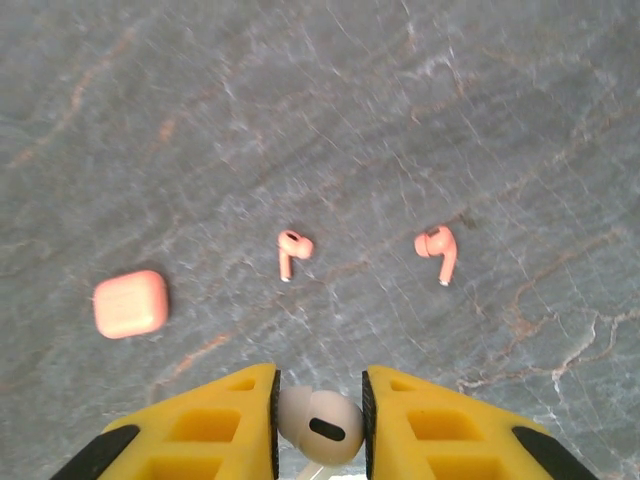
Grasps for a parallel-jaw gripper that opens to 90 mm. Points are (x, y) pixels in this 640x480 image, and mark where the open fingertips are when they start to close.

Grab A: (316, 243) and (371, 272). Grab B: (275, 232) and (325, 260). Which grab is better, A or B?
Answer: B

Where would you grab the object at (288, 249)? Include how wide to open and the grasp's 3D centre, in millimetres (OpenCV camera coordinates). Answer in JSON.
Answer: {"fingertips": [[280, 213], [315, 284]], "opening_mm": 53, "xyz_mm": [-17, 7, 256]}

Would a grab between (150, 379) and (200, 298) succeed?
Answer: No

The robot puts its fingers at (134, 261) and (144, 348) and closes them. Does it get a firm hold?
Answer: Yes

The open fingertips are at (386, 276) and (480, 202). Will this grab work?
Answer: Yes

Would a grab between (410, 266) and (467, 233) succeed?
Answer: Yes

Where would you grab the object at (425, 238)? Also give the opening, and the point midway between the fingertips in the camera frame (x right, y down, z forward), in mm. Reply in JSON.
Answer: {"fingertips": [[393, 277], [487, 221]], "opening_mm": 62, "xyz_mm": [66, 8, 225]}

